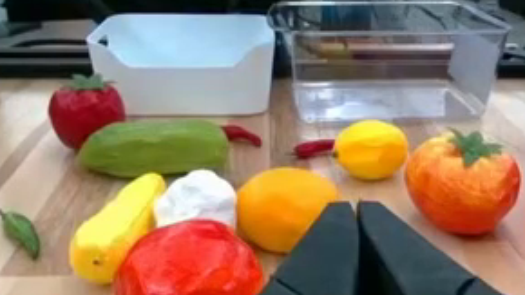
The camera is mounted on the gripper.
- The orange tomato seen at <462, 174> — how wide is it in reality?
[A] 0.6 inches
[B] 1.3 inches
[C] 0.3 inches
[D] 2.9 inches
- [D] 2.9 inches
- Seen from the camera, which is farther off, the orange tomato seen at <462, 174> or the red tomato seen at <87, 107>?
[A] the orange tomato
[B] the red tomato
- [B] the red tomato
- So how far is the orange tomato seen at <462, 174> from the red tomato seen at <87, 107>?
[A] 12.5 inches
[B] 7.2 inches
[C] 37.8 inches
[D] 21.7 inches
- [A] 12.5 inches
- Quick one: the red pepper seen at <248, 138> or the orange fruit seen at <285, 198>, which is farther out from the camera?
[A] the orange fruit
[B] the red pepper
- [B] the red pepper
